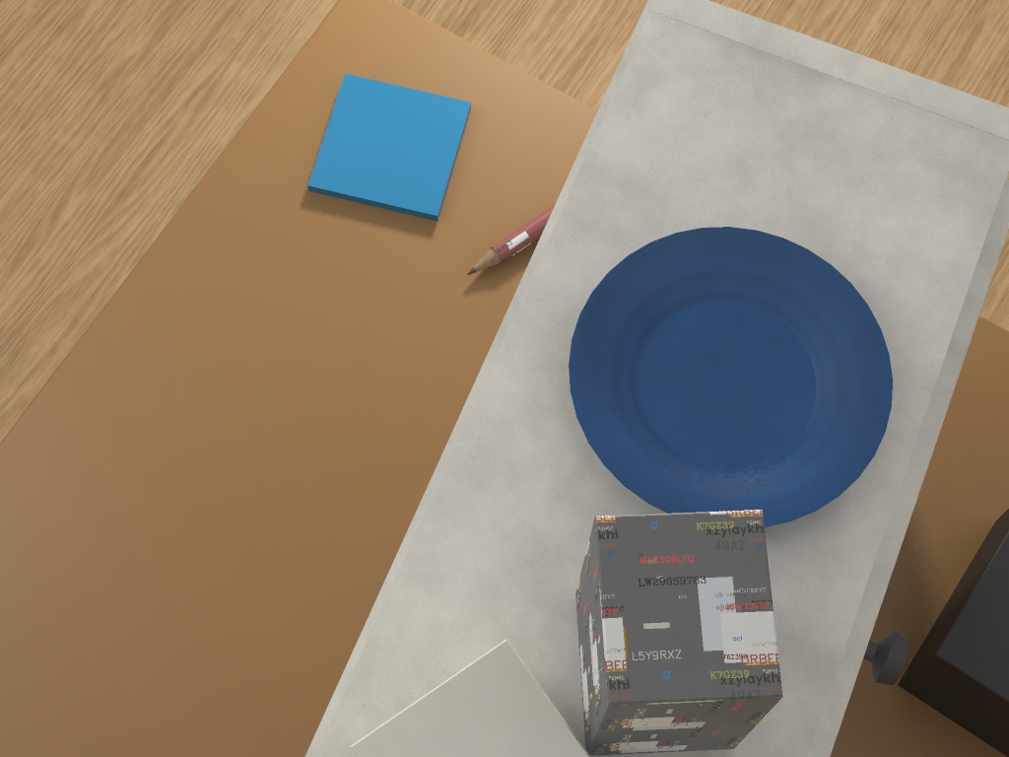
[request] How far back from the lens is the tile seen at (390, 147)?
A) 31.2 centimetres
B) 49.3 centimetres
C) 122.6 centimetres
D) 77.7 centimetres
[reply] C) 122.6 centimetres
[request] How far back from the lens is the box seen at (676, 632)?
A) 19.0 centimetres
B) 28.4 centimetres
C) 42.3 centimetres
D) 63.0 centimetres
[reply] D) 63.0 centimetres
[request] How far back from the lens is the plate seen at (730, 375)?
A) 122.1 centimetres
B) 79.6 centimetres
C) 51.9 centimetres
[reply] B) 79.6 centimetres
